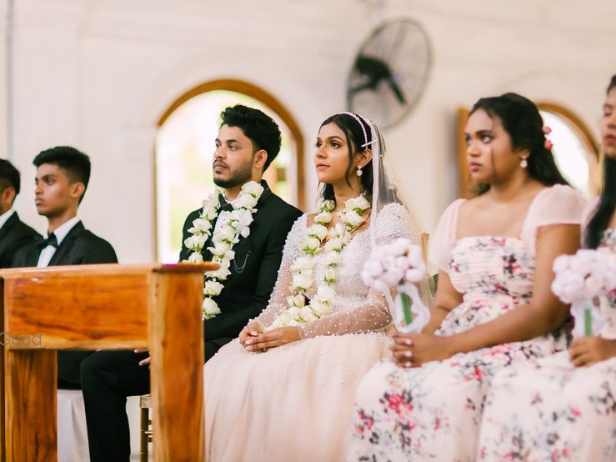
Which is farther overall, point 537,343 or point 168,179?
point 168,179

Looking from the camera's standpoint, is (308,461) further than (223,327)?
No

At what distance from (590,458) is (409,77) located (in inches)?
230

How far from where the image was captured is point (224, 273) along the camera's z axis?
3934 mm

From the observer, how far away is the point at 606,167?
2.76 metres

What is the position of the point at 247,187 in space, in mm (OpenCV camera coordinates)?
(-256, -184, 4054)

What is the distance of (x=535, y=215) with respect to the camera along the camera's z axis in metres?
2.85

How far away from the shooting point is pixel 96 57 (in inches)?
288

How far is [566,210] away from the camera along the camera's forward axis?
9.30ft

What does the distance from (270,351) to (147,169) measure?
168 inches

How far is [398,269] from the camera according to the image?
275 cm

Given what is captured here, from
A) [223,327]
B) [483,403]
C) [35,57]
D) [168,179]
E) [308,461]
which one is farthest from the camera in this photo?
[168,179]

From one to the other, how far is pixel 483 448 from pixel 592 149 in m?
7.48

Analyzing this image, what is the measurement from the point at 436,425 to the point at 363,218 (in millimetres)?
1264

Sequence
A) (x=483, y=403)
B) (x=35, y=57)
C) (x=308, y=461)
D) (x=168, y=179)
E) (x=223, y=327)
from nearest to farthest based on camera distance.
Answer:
(x=483, y=403) < (x=308, y=461) < (x=223, y=327) < (x=35, y=57) < (x=168, y=179)

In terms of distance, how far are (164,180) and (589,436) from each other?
766cm

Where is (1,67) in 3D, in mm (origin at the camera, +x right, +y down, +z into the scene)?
(-2230, -1191, 6981)

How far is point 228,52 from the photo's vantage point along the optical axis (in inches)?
311

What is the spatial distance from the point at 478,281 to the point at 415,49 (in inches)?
199

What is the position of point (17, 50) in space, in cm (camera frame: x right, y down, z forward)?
(-211, -131, 697)

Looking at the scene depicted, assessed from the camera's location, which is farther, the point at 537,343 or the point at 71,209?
the point at 71,209

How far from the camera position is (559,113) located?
30.9ft

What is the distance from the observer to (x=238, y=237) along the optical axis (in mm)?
4007
